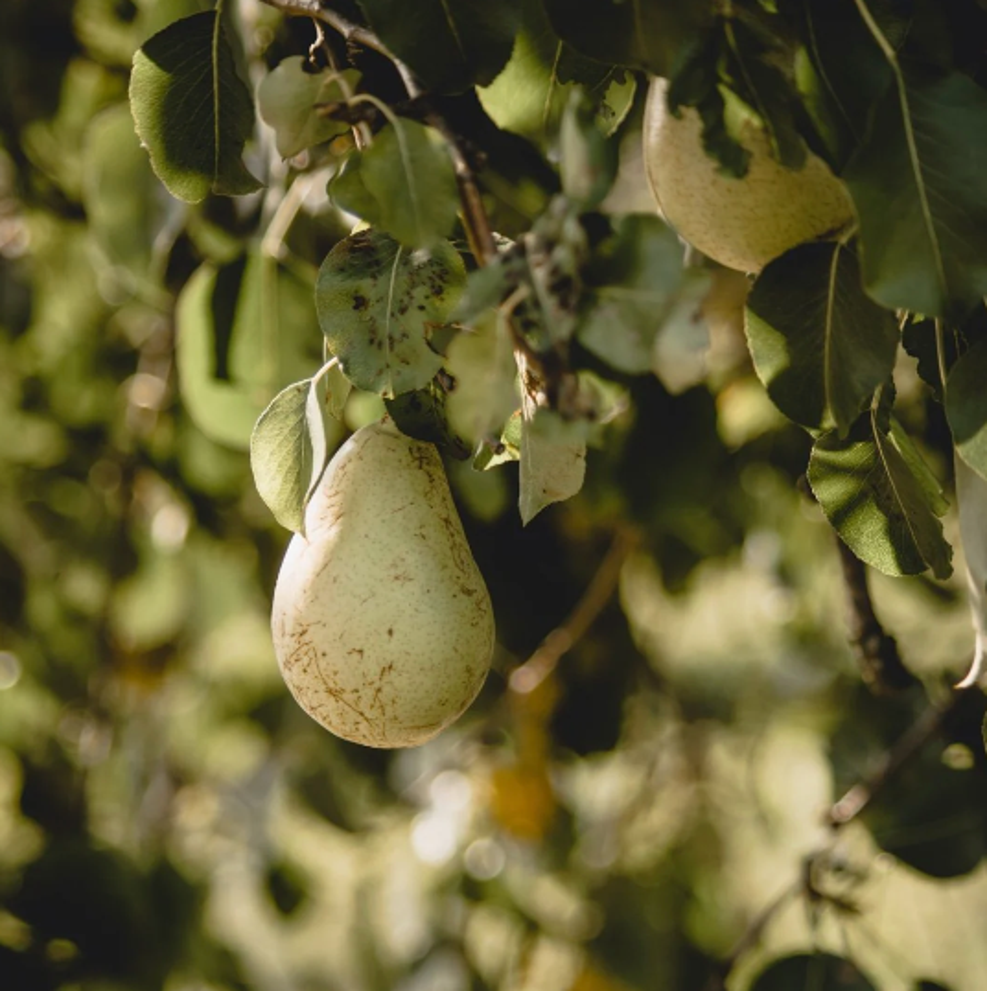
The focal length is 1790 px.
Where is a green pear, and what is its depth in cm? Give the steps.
Position in the image: (383, 595)
Endpoints: (380, 426), (387, 743)
Apparent size = sqrt((387 - 380)^2 + (743 - 426)^2) = 317 px
True size ≈ 8.9 cm
Depth = focal length * true size / apparent size = 1790 * 8.9 / 317 = 50.3 cm
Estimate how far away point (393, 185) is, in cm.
44.2
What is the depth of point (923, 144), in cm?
44.5
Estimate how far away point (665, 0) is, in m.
0.443
